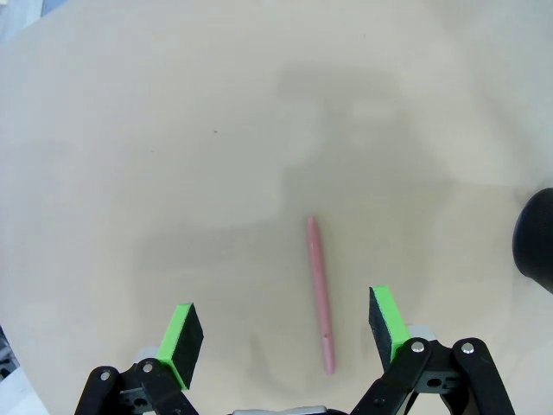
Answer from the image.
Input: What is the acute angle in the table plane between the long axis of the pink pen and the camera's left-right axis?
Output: 81 degrees
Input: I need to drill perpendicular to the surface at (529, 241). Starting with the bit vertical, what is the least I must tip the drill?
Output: 89 degrees
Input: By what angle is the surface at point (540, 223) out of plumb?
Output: 1 degree
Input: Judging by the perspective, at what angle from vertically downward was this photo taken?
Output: 14 degrees
